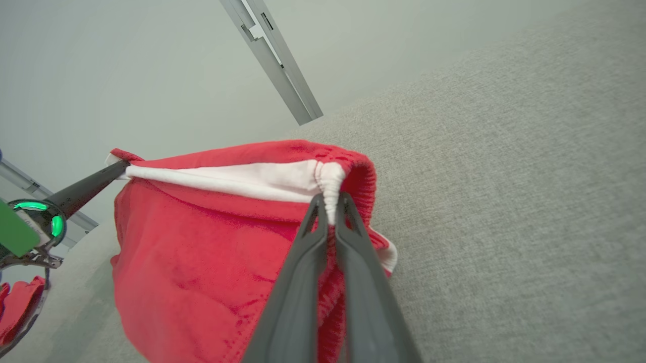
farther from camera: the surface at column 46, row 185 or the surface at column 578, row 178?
surface at column 46, row 185
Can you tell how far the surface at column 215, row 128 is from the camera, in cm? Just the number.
69.1
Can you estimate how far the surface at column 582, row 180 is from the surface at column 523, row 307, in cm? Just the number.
7.2
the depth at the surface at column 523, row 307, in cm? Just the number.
9.4
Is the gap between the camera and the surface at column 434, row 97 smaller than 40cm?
Yes
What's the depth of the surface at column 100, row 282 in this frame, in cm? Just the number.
27.4
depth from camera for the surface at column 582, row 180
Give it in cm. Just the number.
11.5
